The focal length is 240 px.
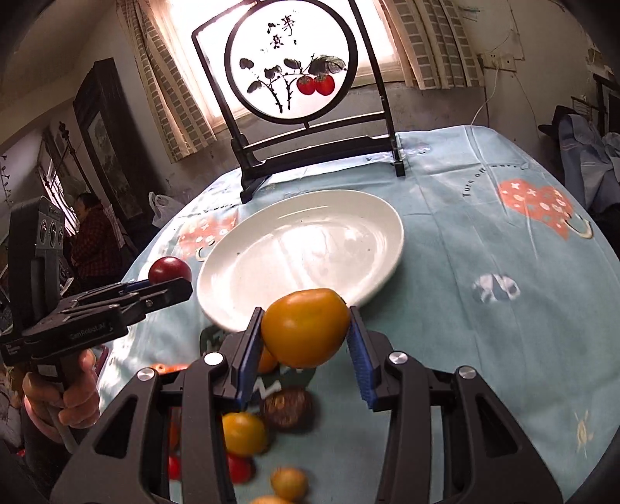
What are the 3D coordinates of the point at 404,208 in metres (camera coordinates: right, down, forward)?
(0.140, -0.065, 0.321)

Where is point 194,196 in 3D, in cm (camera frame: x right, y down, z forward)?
(-76.1, -37.9, 144.7)

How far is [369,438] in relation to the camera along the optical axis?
0.423 feet

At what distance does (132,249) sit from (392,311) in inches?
85.99

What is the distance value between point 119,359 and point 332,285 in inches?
13.98

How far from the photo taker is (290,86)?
40.2 centimetres

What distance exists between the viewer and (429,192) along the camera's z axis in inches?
12.55

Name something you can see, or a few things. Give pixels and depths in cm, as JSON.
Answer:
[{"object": "yellow-orange fruit", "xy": [304, 327], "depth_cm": 9.6}]

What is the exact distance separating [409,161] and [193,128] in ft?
3.695

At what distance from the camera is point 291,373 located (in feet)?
0.639

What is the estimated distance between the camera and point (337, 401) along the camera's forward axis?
0.161 metres

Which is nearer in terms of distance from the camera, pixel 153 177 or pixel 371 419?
pixel 371 419

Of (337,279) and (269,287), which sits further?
(269,287)

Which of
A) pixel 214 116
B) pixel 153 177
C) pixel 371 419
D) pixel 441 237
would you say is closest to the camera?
pixel 371 419

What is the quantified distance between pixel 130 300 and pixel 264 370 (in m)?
0.129

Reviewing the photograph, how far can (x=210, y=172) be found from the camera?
1.326m

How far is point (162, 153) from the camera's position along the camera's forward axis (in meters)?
1.307

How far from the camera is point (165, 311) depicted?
1.042ft
